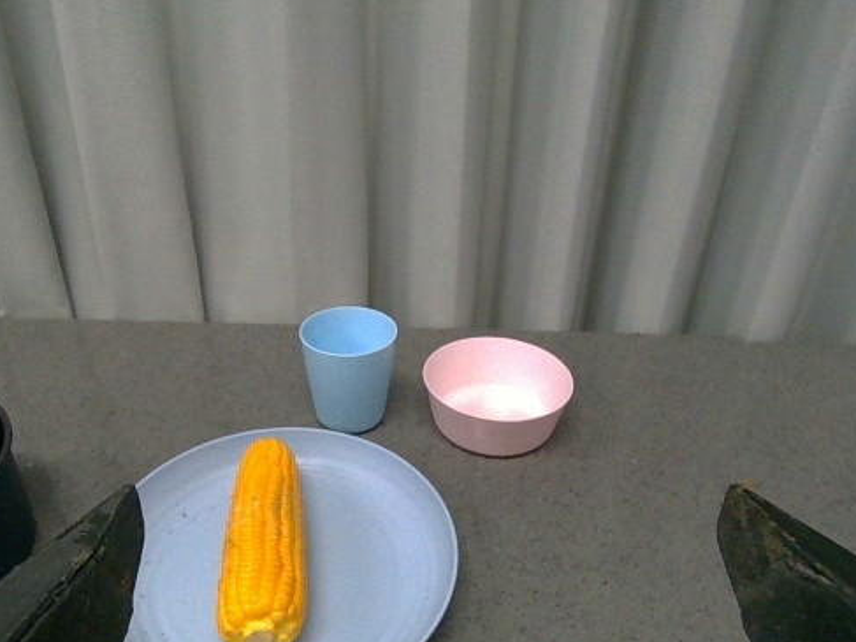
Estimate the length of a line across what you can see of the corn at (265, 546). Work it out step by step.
True size: about 4.6 cm
Edges: (225, 543), (304, 549)
Size in pixels = sqrt((304 - 225)^2 + (549 - 543)^2) = 79 px
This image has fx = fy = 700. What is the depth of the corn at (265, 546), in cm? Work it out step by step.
Distance = focal length * true size / size in pixels = 700 * 4.6 / 79 = 40.8 cm
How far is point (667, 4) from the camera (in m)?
0.60
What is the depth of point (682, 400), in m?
0.61
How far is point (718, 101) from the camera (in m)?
0.61
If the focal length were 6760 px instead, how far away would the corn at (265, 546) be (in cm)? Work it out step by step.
Distance = focal length * true size / size in pixels = 6760 * 4.6 / 79 = 393.6 cm
